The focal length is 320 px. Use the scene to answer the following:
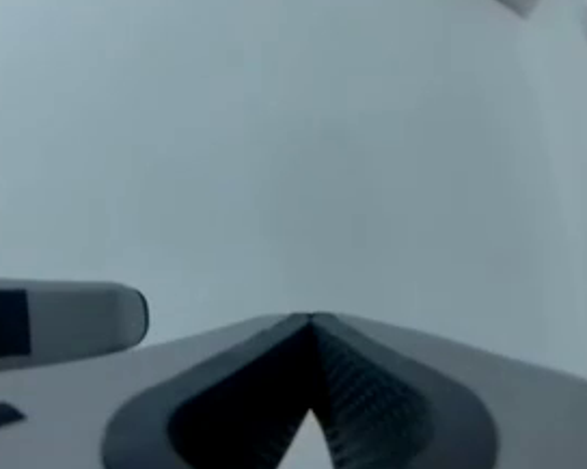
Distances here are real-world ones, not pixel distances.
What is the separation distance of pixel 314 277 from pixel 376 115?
0.33 metres

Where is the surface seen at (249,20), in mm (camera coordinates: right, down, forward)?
(-99, -433, 573)

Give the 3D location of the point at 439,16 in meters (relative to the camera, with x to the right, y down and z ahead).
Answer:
(0.312, -0.448, 0.543)

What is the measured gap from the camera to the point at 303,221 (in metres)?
0.61

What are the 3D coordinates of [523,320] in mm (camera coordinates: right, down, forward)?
(466, 202, 603)

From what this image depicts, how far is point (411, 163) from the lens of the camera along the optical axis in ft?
1.93

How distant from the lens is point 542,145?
56.2 centimetres

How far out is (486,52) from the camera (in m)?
0.55

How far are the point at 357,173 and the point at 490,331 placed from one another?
0.42 meters

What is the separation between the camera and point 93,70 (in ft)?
2.00

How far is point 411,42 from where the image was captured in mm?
556

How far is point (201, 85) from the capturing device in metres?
0.60

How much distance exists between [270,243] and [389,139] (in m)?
0.30

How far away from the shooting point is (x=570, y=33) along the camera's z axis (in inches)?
16.51

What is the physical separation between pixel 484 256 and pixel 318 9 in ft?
2.00

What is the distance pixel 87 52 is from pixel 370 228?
2.406ft

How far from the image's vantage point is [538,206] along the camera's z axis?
1.896 feet

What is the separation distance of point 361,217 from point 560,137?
1.536 feet
